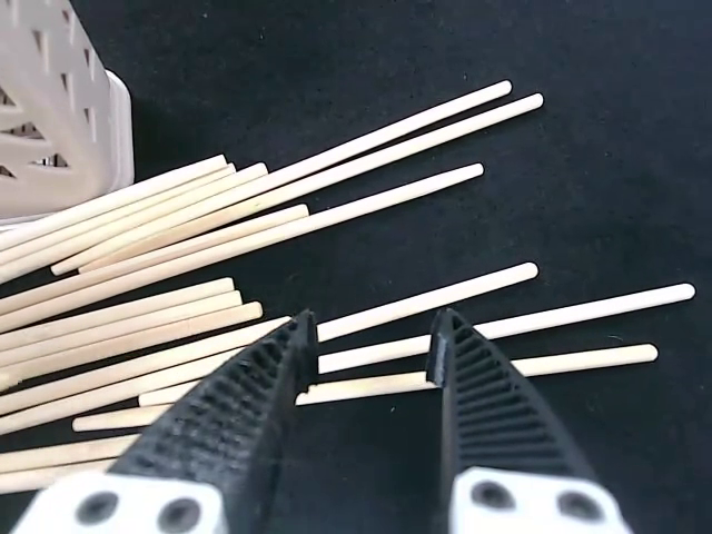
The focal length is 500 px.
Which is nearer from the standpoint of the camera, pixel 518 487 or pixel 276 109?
pixel 518 487

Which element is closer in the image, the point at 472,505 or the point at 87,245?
the point at 472,505

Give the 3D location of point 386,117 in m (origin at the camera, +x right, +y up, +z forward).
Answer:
(0.015, 0.057, 0.203)

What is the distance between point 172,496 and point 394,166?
0.145 m

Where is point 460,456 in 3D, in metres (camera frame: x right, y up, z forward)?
(0.019, -0.034, 0.087)

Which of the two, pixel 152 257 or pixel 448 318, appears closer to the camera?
pixel 448 318

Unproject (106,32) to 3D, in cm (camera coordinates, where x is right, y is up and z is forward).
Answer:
(-10.6, 9.9, 22.2)

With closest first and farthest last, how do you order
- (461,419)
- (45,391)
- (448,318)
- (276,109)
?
(461,419) < (448,318) < (45,391) < (276,109)

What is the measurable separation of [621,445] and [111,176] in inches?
7.62

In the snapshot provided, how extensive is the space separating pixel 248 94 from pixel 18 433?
14.6 centimetres

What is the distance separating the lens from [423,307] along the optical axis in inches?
6.72

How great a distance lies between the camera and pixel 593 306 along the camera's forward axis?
169 mm

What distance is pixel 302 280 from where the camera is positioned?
0.177 m

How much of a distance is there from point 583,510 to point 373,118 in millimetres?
161

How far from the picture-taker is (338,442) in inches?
6.15

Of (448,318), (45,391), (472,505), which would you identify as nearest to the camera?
(472,505)

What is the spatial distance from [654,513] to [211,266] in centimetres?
15.8

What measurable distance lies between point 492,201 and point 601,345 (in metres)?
0.061

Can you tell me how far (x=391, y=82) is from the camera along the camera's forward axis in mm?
209

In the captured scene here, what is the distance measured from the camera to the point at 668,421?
0.156 meters

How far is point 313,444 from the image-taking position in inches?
6.14

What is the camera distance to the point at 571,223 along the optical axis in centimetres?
18.3

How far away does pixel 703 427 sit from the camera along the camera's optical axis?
6.11 inches
